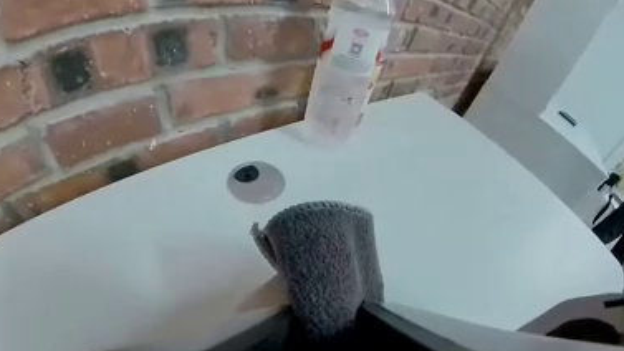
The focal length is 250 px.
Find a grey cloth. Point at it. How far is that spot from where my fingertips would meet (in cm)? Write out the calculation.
Where the fingertips would meet: at (348, 298), depth ≈ 11.0 cm
Grey cloth: at (318, 244), depth ≈ 9.5 cm
Ahead = object depth − fingertip depth = 9.5 − 11.0 = -1.5 cm
Right of the fingertips ≈ -1.3 cm
Down from the fingertips ≈ -3.0 cm
Total distance = √(ahead² + right² + down²) = √((-1.5)² + (-1.3)² + (-3.0)²) = 3.6 cm
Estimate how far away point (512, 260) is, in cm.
27.3
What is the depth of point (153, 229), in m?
0.19
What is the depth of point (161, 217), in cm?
19.8
